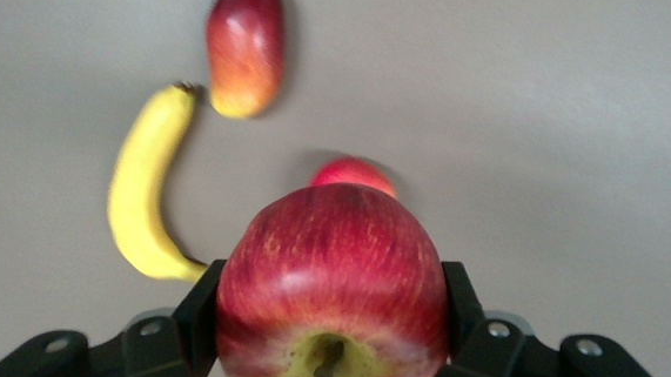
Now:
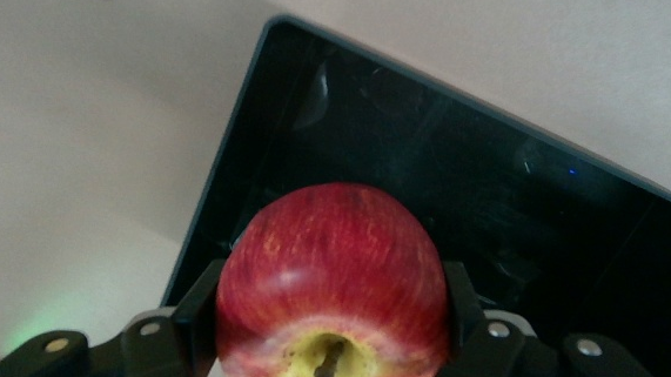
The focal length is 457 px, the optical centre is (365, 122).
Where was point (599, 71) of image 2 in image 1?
[629, 253]
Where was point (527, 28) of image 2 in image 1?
[566, 234]
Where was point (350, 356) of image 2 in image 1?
moved
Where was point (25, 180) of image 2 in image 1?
out of view
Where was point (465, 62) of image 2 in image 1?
[524, 269]
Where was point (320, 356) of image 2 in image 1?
moved
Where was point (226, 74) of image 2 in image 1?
hidden
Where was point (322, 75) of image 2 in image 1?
hidden
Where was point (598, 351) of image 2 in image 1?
on the gripper
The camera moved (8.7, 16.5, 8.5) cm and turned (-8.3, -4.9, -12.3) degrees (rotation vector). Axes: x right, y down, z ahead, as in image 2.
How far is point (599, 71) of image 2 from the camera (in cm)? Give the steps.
Match in image 1: (629, 253)
Lens distortion: small
With the camera's turn undone = (629, 253) rotated by (8.3, 4.9, 12.3) degrees = (644, 246)
Shift in y = 246 - 71 = 175 px
Pixels from centre = 246 - 122 = 124 px
Depth = (focal length * move down - pixels from centre * move ahead) / shift = (457 * 16.5 - 124 * 8.5) / 175 = (7540.5 - 1054) / 175 = 6486.5 / 175 = 37.1 cm
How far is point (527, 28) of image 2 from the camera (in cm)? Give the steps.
Match in image 1: (566, 234)
Lens distortion: small
With the camera's turn undone = (566, 234) rotated by (8.3, 4.9, 12.3) degrees = (585, 214)
Shift in y = 214 - 28 = 186 px
Pixels from centre = 214 - 122 = 92 px
Depth = (focal length * move down - pixels from centre * move ahead) / shift = (457 * 16.5 - 92 * 8.5) / 186 = (7540.5 - 782) / 186 = 6758.5 / 186 = 36.3 cm
